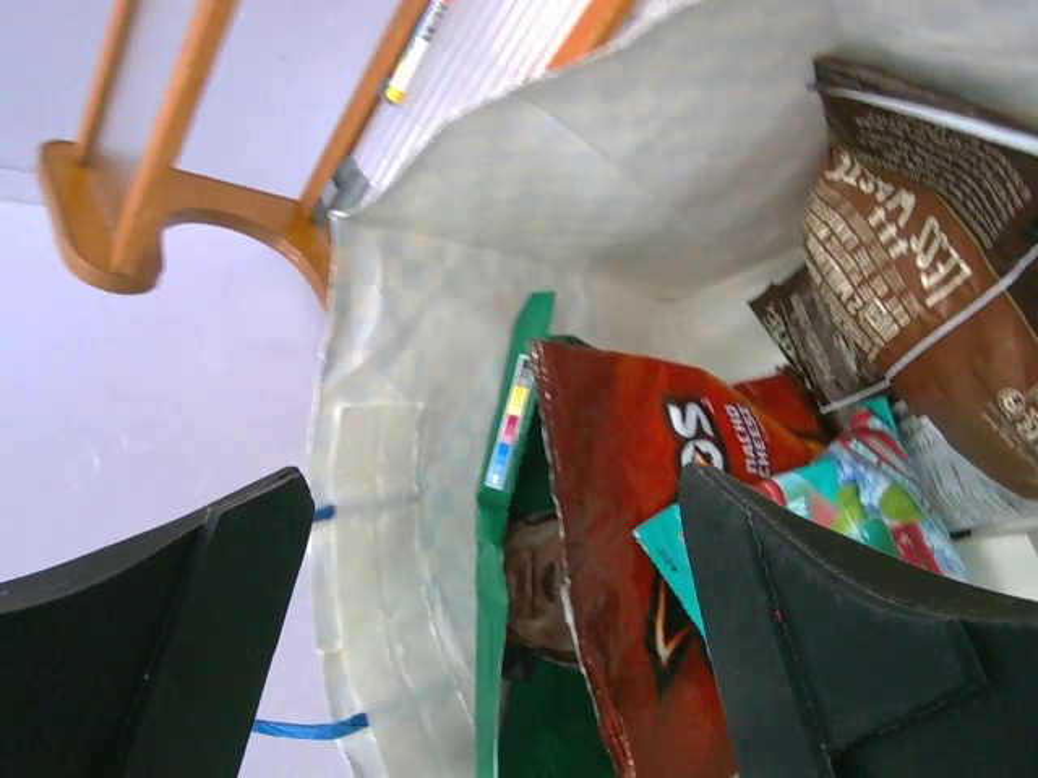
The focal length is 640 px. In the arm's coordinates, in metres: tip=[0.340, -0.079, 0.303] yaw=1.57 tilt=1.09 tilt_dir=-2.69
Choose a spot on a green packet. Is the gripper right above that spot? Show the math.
Green packet: pixel (545, 736)
Where the gripper would land: (767, 451)
Error right in the image ~ -0.049 m
Error up in the image ~ -0.105 m
Image right, in the arm's axes = (cos(yaw), sin(yaw)) = (cos(1.57), sin(1.57)) = (0.001, 1.000)
Image up, in the arm's axes = (-sin(yaw), cos(yaw)) = (-1.000, 0.001)
Move = error right * image right + error up * image up = -0.049 * (0.001, 1.000) + (-0.105) * (-1.000, 0.001) = (0.105, -0.049) m
New position = tip + move = (0.340, -0.079) + (0.105, -0.049) = (0.445, -0.128) m
Distance to move = sqrt(0.105**2 + (-0.049)**2) = 0.116 m
Lined up (within 0.02 m)? 0.116 >= 0.02, so no
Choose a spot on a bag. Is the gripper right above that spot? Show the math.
Bag: pixel (636, 185)
Where the gripper would land: (767, 451)
Error right in the image ~ -0.012 m
Error up in the image ~ 0.100 m
Image right, in the arm's axes = (cos(yaw), sin(yaw)) = (cos(1.57), sin(1.57)) = (0.001, 1.000)
Image up, in the arm's axes = (-sin(yaw), cos(yaw)) = (-1.000, 0.001)
Move = error right * image right + error up * image up = -0.012 * (0.001, 1.000) + 0.100 * (-1.000, 0.001) = (-0.100, -0.012) m
New position = tip + move = (0.340, -0.079) + (-0.100, -0.012) = (0.240, -0.091) m
Distance to move = sqrt((-0.100)**2 + (-0.012)**2) = 0.101 m
Lined up (within 0.02 m)? 0.101 >= 0.02, so no
